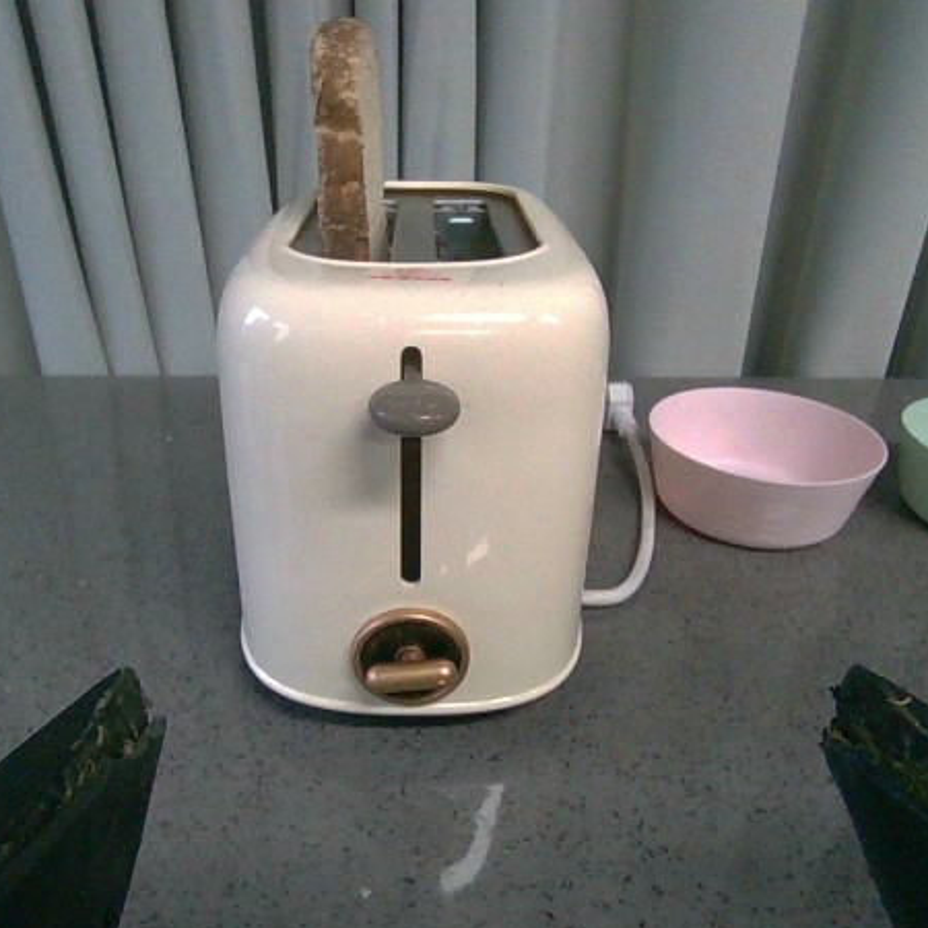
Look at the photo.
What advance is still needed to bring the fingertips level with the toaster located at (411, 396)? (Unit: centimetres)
12.5 centimetres.
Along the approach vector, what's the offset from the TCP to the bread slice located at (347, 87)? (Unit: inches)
9.5 inches.
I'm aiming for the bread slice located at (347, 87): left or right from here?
Left.
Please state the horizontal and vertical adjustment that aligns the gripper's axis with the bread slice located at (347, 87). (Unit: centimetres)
Left 2.8 centimetres, up 5.3 centimetres.
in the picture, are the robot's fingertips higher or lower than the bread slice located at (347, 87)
Lower.
